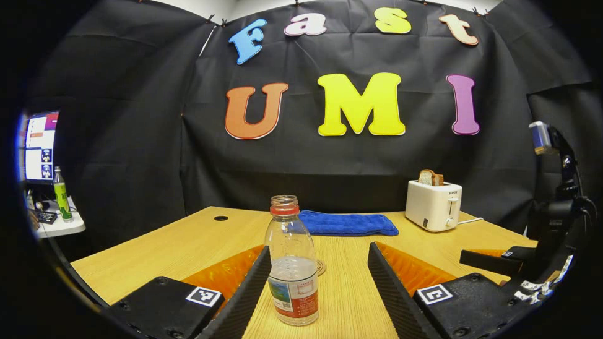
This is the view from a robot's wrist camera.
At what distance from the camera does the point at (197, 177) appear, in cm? 83.8 centimetres
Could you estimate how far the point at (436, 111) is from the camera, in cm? 60.3 centimetres
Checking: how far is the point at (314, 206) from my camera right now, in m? 0.716 metres
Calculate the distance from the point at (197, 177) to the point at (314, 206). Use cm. 55.9 centimetres
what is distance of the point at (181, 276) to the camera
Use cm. 26.6 centimetres
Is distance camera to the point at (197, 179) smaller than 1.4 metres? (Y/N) Y
